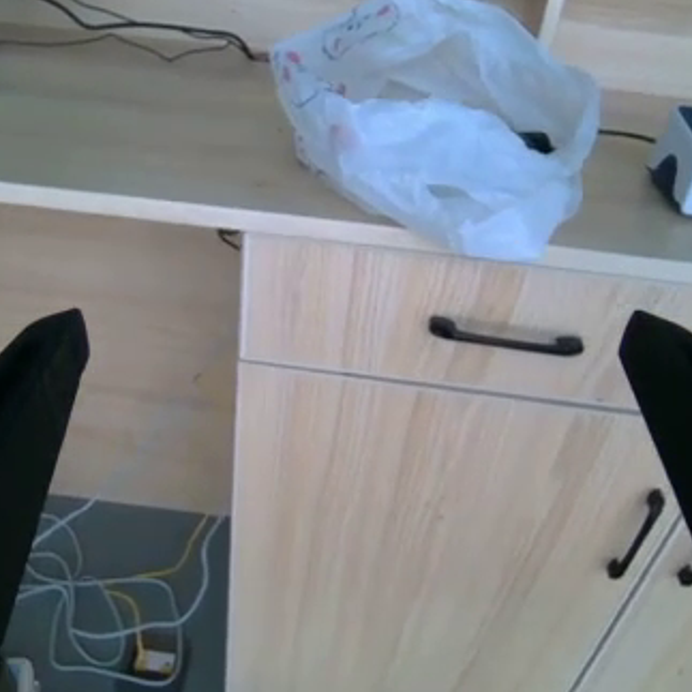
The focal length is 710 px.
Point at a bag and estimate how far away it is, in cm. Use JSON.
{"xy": [438, 110], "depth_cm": 47.5}
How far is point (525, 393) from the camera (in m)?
0.613
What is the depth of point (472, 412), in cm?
63.1
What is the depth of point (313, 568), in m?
0.783
